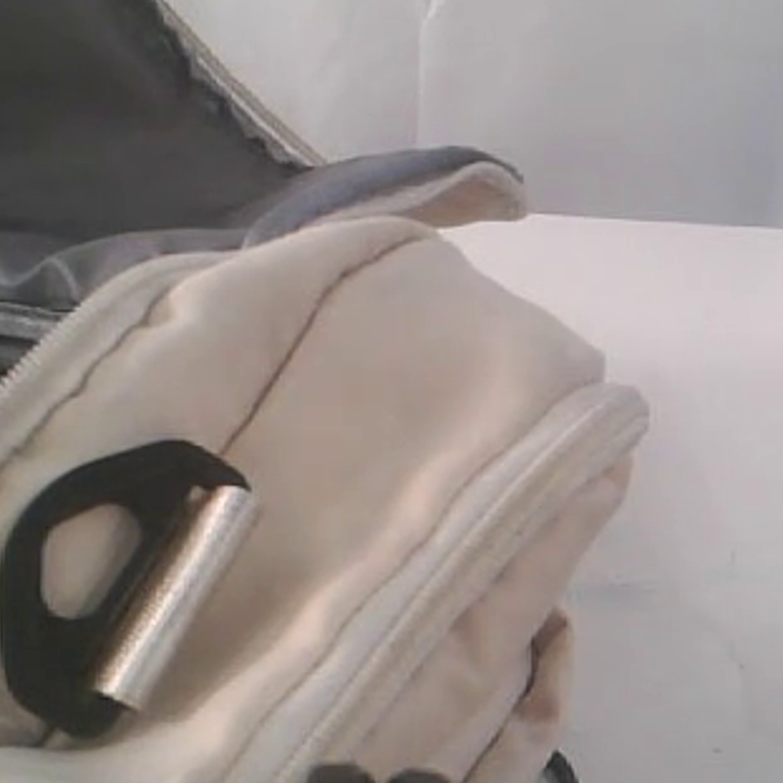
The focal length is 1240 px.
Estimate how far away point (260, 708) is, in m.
0.174
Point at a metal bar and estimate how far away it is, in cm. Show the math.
Position in the image: (180, 597)
Opposite edges: (114, 698), (238, 487)
Span in pixels = sqrt((238 - 114)**2 + (698 - 487)**2) = 245 px
Real span ~ 3.8 cm
Distance from the camera = focal length * real span / span in pixels = 1240 * 3.8 / 245 = 19.2 cm
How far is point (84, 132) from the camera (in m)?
0.461
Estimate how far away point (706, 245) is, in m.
0.669
